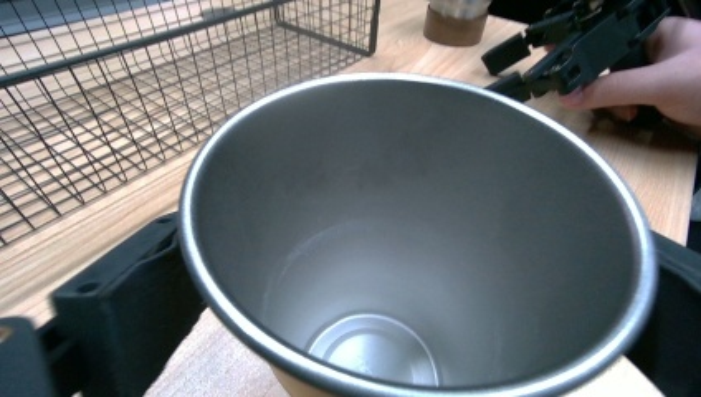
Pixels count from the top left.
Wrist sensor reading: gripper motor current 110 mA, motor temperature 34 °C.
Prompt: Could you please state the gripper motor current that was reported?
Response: The reported gripper motor current is 110 mA.

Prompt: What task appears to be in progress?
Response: Gripping and handling a cup

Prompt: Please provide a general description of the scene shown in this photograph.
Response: A metal cup with an empty interior is held between the dark jaws of a gripper above a wooden surface. A black wire basket stands on the left, and another metallic container with a brown lower part is in the background. At the upper right, a person's hand is beside a black mechanical device.

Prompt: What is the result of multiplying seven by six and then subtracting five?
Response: Thirty-seven

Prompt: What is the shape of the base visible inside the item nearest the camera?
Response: Round

Prompt: how far past the surface at (257,209) is the surface at (303,268), depth-wise
In centimetres, please. Digits only.
Response: 3.8

